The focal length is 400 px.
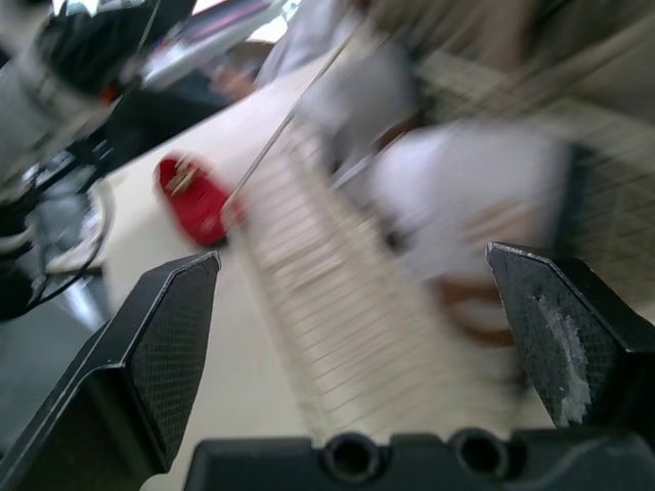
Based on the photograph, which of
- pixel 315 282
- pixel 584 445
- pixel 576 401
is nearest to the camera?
pixel 584 445

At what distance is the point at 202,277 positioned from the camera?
0.302ft

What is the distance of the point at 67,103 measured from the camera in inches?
11.56

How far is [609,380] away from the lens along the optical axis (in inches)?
2.42

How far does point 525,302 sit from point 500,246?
0.019 meters

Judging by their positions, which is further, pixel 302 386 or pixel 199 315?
pixel 302 386

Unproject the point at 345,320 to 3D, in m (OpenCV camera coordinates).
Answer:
(0.013, 0.062, 0.335)

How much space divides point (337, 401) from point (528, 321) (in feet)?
0.755

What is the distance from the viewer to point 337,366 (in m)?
0.310

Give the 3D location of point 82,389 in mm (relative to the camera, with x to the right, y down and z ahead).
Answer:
(-35, 20, 57)

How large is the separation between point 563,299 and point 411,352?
0.237 metres

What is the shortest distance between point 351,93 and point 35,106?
24.5 centimetres

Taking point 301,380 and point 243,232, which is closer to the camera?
point 301,380

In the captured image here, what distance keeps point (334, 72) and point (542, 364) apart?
0.182 metres

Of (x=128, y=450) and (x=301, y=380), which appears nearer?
(x=128, y=450)

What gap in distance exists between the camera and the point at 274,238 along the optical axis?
1.431 feet

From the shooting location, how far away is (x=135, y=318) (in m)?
0.067

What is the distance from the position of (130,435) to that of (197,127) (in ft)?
2.372

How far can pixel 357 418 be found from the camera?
277mm

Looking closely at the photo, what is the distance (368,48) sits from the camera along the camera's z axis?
21.5 centimetres

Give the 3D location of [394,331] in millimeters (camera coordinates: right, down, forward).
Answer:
(51, 67, 315)

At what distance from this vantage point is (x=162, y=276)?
7.8 centimetres

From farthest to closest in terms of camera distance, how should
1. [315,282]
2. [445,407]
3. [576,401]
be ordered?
[315,282]
[445,407]
[576,401]
